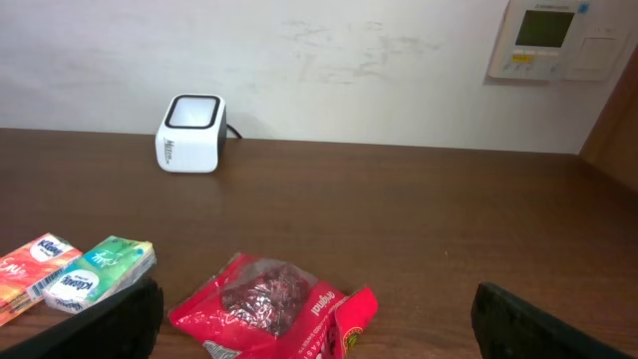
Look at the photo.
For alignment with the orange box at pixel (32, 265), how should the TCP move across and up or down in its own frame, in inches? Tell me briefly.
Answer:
You'd move 9.8 in to the left and 4.5 in down.
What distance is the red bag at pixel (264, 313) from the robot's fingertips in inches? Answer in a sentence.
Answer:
Measured at the fingertips, my distance to the red bag at pixel (264, 313) is 6.8 in.
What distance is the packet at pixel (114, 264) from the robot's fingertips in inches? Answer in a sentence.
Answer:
Measured at the fingertips, my distance to the packet at pixel (114, 264) is 10.5 in.
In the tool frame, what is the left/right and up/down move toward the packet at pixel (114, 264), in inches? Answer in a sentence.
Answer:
The gripper should go 7.2 in to the left and 4.7 in down.
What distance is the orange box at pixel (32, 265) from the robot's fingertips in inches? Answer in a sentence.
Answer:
Measured at the fingertips, my distance to the orange box at pixel (32, 265) is 12.3 in.
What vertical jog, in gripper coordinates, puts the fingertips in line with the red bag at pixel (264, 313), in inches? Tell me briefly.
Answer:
Shift 5.0 in down.
